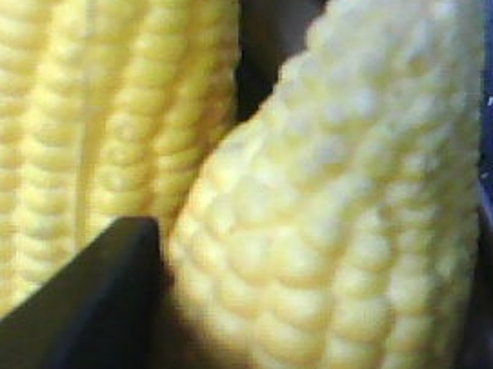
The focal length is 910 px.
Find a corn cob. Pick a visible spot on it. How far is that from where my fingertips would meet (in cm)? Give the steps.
Where the fingertips would meet: pixel (363, 289), depth ≈ 12.0 cm
Corn cob: pixel (322, 240), depth ≈ 10.3 cm
Ahead = object depth − fingertip depth = 10.3 − 12.0 = -1.7 cm
Right of the fingertips ≈ -0.5 cm
Down from the fingertips ≈ -1.0 cm
Total distance = √(ahead² + right² + down²) = √((-1.7)² + (-0.5)² + (-1.0)²) = 2.0 cm
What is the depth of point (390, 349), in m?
0.106
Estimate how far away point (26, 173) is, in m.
0.120
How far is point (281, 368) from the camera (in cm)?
10.5
